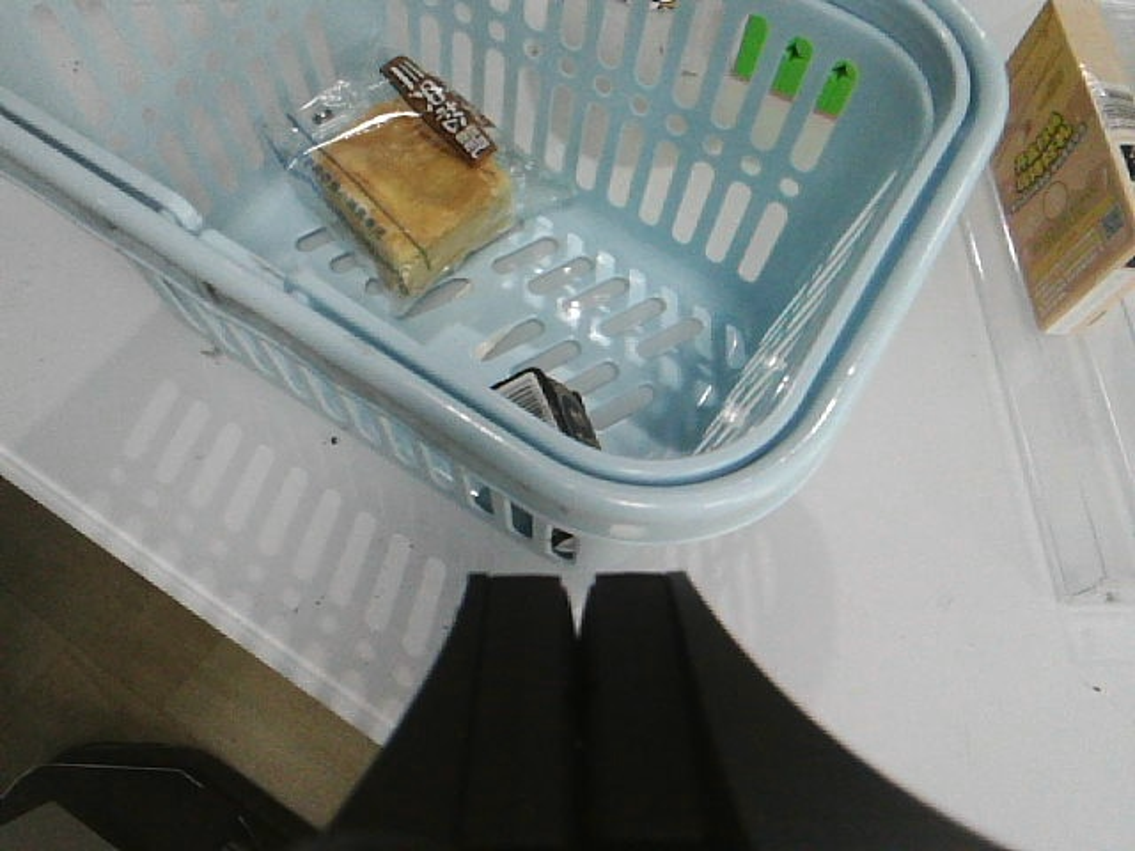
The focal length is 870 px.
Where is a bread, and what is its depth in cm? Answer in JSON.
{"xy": [422, 208], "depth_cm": 40.9}
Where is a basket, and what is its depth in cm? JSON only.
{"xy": [774, 158], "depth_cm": 37.0}
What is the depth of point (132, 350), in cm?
42.1
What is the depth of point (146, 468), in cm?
39.7
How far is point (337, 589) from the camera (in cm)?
38.0
